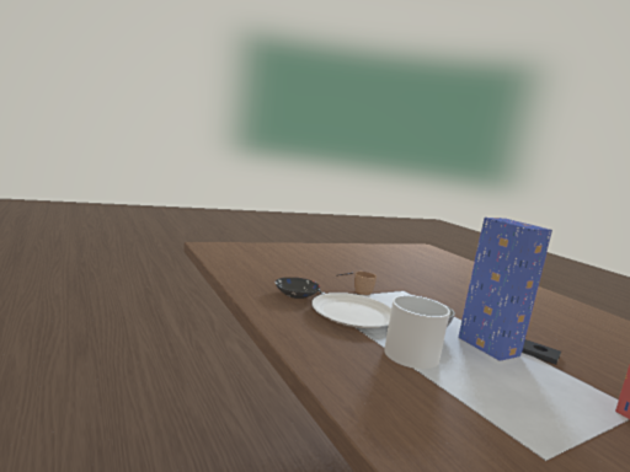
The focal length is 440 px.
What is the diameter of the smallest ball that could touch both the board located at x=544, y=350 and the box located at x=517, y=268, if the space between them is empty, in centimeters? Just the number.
1.1
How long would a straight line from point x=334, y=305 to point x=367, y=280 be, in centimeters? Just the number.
11.5
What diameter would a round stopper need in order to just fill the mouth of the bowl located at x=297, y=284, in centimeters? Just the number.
8.7
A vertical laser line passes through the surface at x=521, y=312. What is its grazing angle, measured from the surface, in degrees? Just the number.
0
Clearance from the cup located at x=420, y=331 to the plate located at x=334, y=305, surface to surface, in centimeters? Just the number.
3.4
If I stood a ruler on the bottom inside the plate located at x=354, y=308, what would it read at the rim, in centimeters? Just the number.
1.1
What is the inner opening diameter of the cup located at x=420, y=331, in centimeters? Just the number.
8.1
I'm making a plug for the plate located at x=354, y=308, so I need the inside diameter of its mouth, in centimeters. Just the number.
14.8
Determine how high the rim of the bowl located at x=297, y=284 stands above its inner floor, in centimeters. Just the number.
1.9
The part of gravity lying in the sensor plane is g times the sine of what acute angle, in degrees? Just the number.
78
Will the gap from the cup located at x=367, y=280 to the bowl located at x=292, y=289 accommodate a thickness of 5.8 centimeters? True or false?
true
